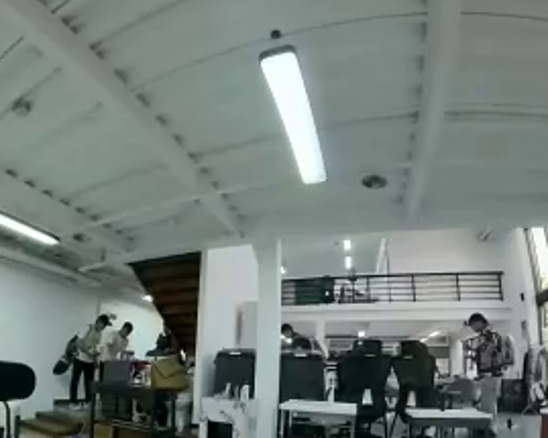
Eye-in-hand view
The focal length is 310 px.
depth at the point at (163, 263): 475.1 centimeters.
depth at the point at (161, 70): 210.6 centimeters.
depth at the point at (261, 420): 290.7 centimeters.
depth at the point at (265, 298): 356.7 centimeters.
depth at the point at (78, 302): 496.1 centimeters.
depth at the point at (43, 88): 197.0 centimeters.
